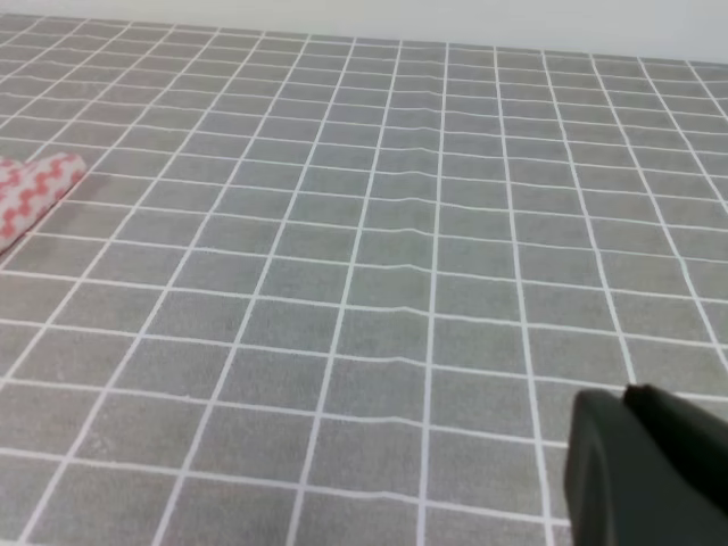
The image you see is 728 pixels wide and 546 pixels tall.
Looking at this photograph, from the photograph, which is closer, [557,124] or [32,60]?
[557,124]

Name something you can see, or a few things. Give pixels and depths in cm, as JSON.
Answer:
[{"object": "towel", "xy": [33, 192], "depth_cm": 41.9}]

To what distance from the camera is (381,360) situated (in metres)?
0.336

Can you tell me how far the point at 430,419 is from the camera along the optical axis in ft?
1.005

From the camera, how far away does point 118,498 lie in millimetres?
267

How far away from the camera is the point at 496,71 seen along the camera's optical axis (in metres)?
0.672

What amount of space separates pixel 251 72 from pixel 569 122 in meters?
0.288

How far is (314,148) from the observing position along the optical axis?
1.709 ft

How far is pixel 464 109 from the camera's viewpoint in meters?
0.594

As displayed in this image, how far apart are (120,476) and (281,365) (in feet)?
0.289

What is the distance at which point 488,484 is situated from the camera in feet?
0.918

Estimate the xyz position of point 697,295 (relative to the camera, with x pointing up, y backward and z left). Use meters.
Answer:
(-0.001, -0.390, -0.193)

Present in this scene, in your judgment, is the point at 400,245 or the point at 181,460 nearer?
the point at 181,460

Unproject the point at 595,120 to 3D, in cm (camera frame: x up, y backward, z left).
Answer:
(14.6, -58.6, -20.5)

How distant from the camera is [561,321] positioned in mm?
366

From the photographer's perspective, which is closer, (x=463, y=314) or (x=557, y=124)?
(x=463, y=314)

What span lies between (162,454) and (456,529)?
0.121m

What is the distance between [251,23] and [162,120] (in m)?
0.252
